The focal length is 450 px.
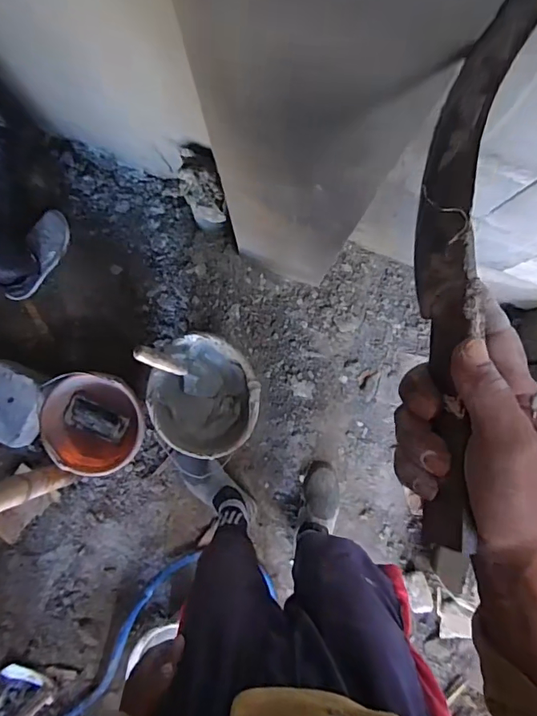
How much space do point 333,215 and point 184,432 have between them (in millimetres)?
656

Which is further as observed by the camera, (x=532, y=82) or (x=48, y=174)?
(x=48, y=174)

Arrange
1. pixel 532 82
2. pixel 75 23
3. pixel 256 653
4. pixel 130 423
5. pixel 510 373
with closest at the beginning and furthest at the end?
pixel 510 373 < pixel 532 82 < pixel 256 653 < pixel 75 23 < pixel 130 423

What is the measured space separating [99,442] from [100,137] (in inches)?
30.65

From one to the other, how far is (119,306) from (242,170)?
726mm

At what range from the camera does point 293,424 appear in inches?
48.52

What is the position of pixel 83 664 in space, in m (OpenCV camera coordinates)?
(-0.501, 0.831, 1.224)

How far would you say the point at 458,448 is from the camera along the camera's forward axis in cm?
25.3

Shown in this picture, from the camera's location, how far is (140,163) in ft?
3.851

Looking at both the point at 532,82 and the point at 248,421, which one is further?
the point at 248,421

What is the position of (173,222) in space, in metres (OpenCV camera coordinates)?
(-0.253, -0.362, 1.203)

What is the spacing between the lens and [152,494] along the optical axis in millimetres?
1229

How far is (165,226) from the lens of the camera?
47.60 inches

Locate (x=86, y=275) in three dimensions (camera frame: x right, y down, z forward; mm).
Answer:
(-498, -224, 1233)

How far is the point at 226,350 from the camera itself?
41.37 inches

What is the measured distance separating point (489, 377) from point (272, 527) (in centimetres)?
110.7

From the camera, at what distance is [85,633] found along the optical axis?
1.229 metres

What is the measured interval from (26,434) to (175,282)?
54.5 centimetres

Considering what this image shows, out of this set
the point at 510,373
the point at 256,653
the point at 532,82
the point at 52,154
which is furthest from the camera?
the point at 52,154

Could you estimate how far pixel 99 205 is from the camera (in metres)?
1.221

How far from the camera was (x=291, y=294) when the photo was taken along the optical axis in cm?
121.6

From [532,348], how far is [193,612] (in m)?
1.109

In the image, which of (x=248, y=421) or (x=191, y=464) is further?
(x=191, y=464)
